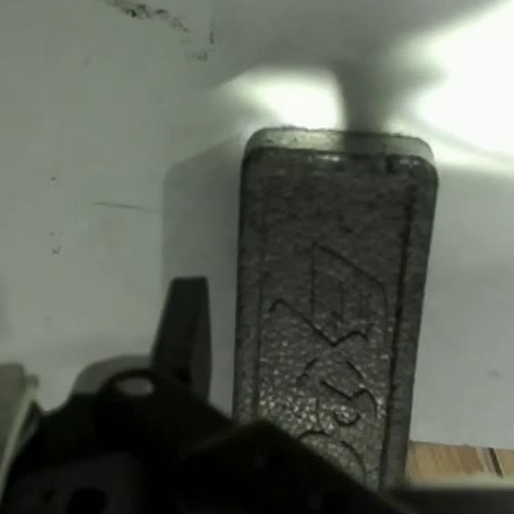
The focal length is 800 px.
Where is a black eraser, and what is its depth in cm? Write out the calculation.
Location: (331, 266)
Endpoints: (237, 294), (421, 315)
Span in pixels = √((421 − 237)² + (315 − 294)²) = 185 px
True span ≈ 4.9 cm
Depth = focal length × true span / span in pixels = 800 × 4.9 / 185 = 21.2 cm
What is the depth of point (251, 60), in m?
0.220
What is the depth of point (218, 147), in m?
0.227
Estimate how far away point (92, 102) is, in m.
0.228
